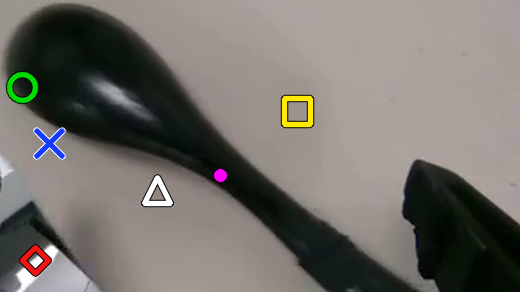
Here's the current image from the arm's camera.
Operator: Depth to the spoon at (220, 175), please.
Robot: 15.6cm
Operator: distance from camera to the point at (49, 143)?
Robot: 16.9cm
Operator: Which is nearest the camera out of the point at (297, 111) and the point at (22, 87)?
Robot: the point at (22, 87)
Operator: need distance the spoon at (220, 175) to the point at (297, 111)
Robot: 4.6cm
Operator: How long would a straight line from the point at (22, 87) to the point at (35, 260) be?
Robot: 59.0cm
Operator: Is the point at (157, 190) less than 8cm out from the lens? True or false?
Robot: false
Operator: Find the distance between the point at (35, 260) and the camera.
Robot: 67.4cm
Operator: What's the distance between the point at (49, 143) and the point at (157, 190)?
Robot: 4.0cm
